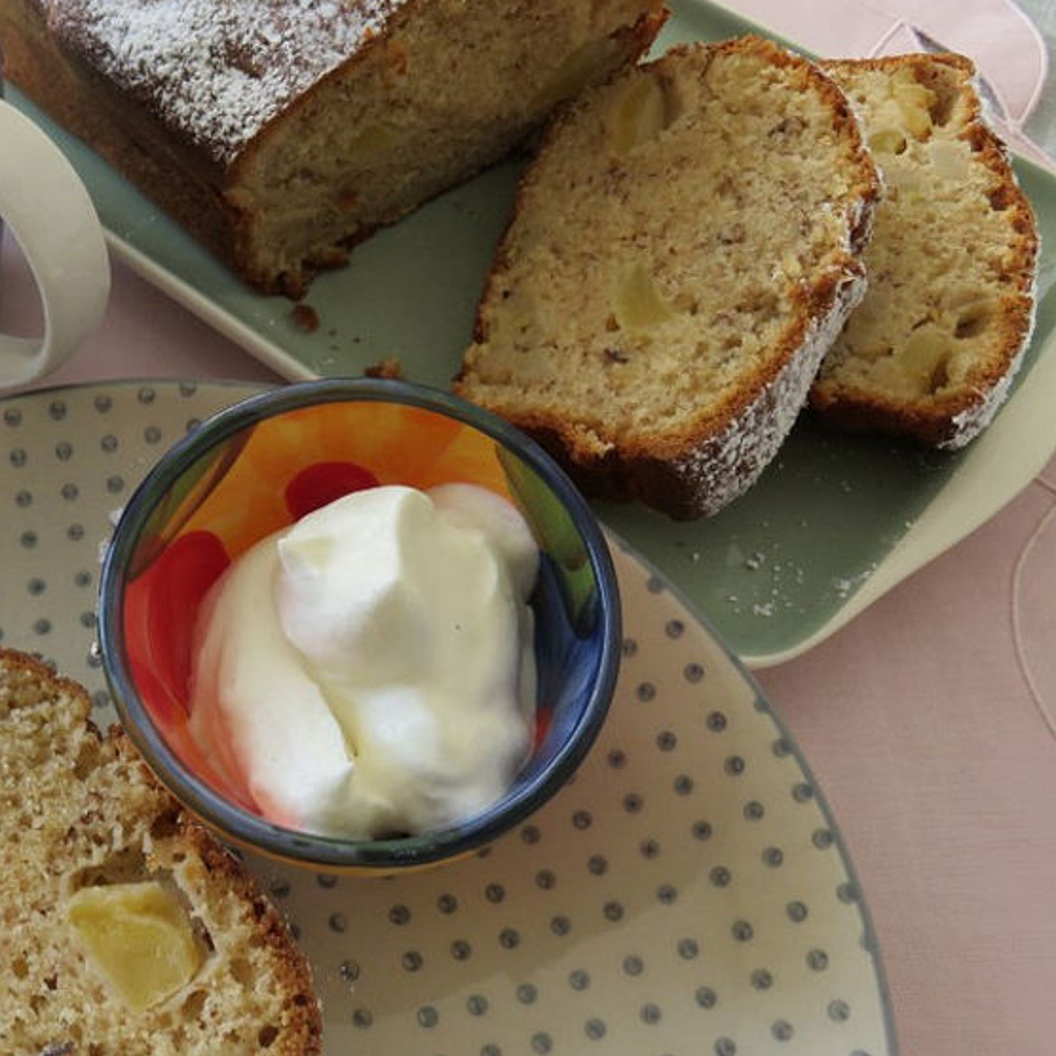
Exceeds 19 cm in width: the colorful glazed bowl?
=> No.
